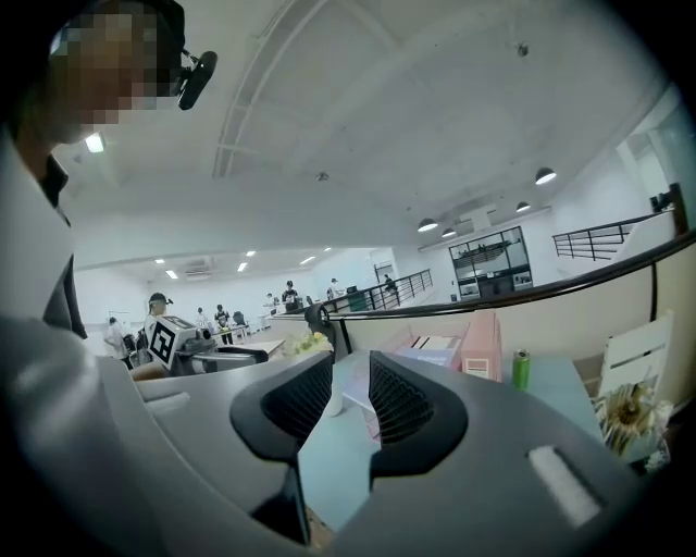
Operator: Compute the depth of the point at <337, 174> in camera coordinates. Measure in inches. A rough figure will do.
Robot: Approx. 123 in.
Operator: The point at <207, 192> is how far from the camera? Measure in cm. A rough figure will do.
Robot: Approx. 194 cm.
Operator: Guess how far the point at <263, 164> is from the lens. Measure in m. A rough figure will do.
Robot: Approx. 2.36 m.
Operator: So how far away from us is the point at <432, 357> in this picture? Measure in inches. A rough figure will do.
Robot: Approx. 16 in.
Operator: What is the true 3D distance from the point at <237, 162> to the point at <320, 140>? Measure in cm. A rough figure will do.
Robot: Approx. 141 cm.
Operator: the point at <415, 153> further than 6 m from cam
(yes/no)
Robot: No.
